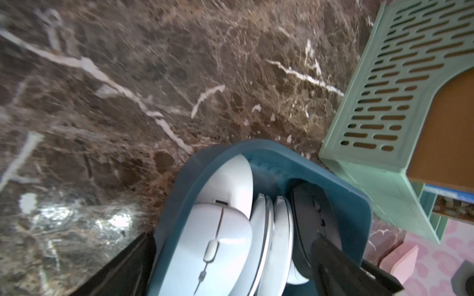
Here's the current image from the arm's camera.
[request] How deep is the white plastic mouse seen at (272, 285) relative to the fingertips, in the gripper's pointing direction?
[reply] approximately 10mm
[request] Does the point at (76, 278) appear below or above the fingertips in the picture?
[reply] below
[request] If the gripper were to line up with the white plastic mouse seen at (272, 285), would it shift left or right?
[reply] right
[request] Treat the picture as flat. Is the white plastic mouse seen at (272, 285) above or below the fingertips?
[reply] below
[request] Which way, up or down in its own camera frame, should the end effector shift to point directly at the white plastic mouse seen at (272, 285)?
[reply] down
